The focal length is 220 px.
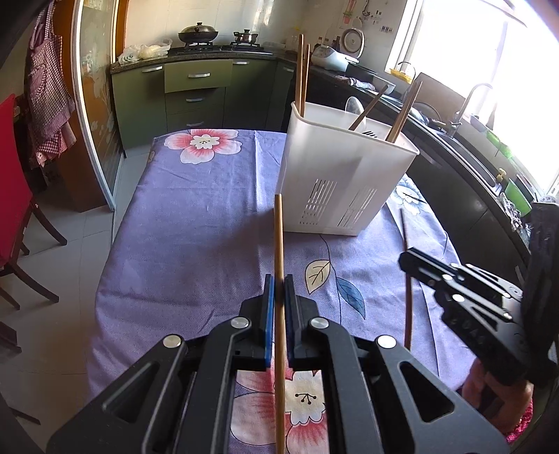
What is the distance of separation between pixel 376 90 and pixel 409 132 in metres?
0.529

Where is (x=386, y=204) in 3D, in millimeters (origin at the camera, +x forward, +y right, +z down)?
(382, 213, -48)

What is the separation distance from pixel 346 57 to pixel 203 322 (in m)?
1.649

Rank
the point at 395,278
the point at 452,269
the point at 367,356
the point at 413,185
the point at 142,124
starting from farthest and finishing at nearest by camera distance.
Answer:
the point at 142,124
the point at 413,185
the point at 395,278
the point at 452,269
the point at 367,356

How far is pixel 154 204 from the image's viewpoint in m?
0.280

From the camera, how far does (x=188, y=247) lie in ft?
0.815

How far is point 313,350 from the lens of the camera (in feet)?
0.227

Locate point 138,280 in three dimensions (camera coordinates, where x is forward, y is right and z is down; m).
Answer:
(0.207, -0.161, 0.060)

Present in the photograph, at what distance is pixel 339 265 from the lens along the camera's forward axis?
272 mm

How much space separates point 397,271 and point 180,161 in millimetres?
410

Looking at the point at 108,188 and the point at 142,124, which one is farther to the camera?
the point at 142,124

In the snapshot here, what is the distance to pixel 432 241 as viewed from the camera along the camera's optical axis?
13.49 inches

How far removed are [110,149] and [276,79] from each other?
1364 millimetres

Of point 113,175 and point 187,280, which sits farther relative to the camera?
point 113,175

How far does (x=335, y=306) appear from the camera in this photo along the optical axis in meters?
0.235

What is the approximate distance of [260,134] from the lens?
0.457 metres

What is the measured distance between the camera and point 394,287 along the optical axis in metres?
0.264

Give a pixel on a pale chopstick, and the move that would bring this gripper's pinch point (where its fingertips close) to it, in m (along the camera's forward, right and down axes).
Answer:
[278, 244], offset (0.006, 0.001, -0.024)
